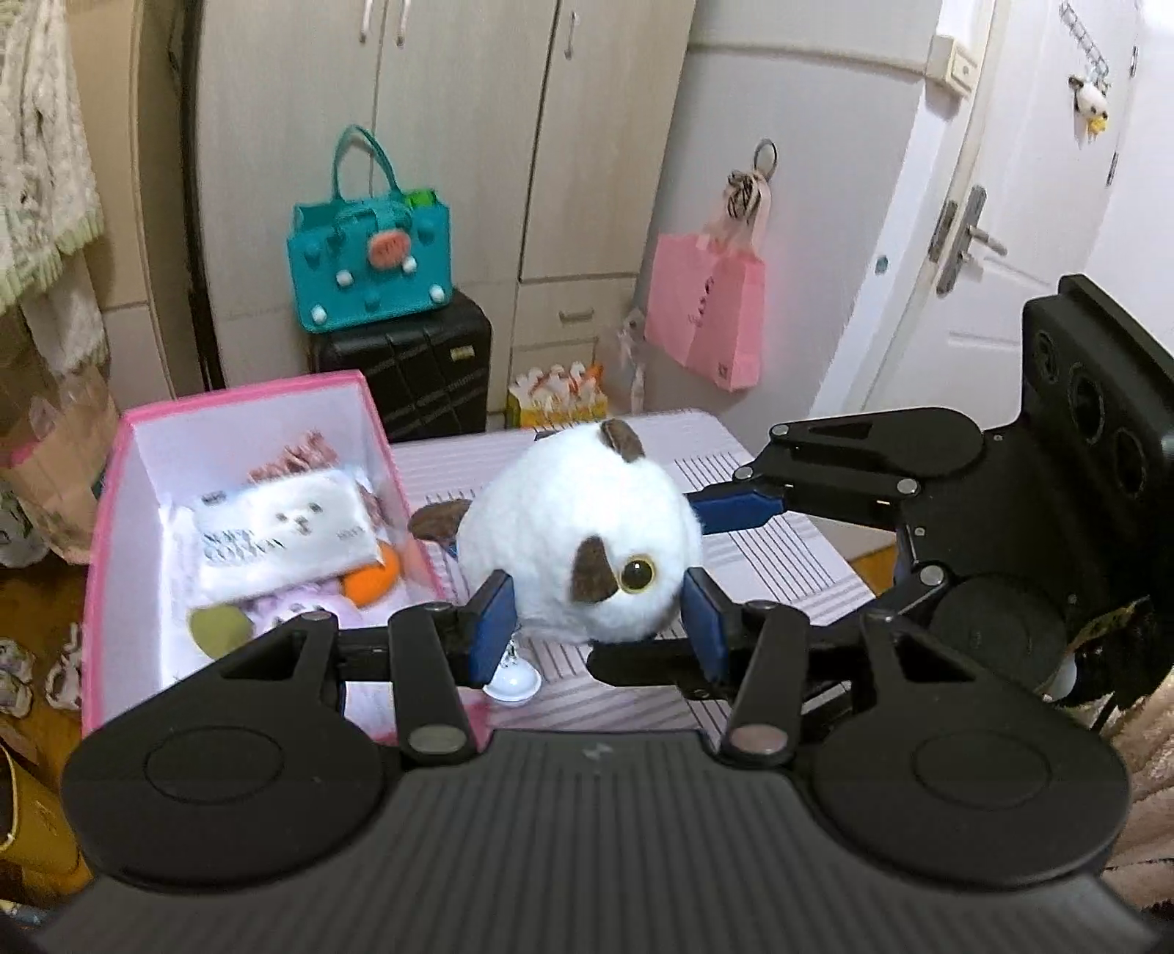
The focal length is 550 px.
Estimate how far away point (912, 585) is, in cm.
12.9
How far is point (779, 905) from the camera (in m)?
0.034
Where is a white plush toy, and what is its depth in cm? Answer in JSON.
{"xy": [596, 538], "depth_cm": 14.1}
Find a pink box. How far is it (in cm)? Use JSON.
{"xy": [177, 452], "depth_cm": 34.8}
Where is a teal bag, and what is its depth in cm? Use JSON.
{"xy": [368, 260], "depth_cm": 87.1}
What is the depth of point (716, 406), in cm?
124.4
